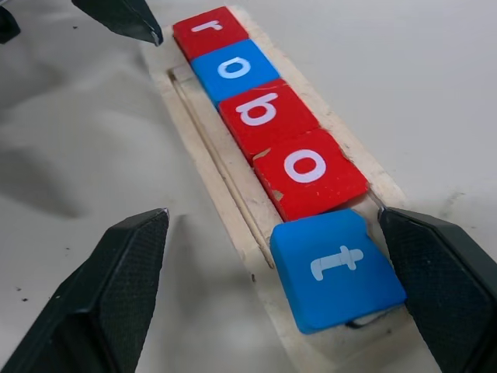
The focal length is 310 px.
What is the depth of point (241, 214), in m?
0.11
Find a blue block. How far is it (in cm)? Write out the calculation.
Location: (337, 277)
Endpoints: (318, 215), (354, 319)
Size in the image = sqrt((354 - 318)^2 + (319 - 215)^2) = 110 px
Physical size ≈ 2.9 cm
Depth = focal length * physical size / size in the image = 310 * 2.9 / 110 = 8.2 cm
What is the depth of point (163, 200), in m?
0.12
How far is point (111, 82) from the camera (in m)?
0.15
